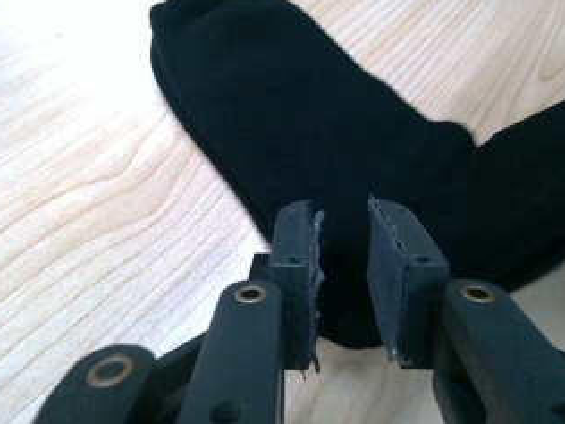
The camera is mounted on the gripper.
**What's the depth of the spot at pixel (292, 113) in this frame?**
approx. 17.4 cm

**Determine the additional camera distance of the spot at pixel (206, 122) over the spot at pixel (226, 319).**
approx. 10.7 cm

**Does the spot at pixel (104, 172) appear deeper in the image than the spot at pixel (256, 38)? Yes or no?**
no

